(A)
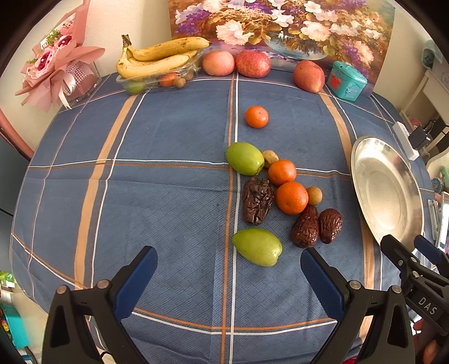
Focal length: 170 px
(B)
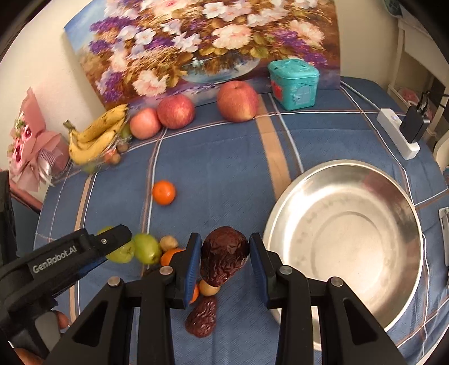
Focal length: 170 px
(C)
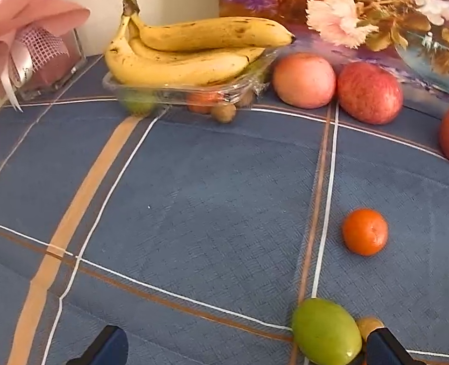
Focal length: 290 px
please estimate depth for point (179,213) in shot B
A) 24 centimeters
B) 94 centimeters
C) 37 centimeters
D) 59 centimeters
A) 24 centimeters
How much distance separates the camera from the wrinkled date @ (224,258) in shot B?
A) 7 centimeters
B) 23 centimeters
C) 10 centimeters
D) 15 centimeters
C) 10 centimeters
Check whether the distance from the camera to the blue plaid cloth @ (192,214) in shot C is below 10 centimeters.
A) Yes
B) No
B) No
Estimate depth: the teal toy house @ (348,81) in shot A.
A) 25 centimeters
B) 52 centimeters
A) 25 centimeters
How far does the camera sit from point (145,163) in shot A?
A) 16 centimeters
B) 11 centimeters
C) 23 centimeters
C) 23 centimeters
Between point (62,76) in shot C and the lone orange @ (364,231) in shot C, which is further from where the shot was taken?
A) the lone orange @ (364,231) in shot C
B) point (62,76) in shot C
B) point (62,76) in shot C
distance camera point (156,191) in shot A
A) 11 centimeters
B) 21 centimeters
B) 21 centimeters
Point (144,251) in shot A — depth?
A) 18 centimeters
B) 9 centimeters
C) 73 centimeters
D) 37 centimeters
B) 9 centimeters
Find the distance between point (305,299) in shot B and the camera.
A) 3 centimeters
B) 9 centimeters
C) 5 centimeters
C) 5 centimeters
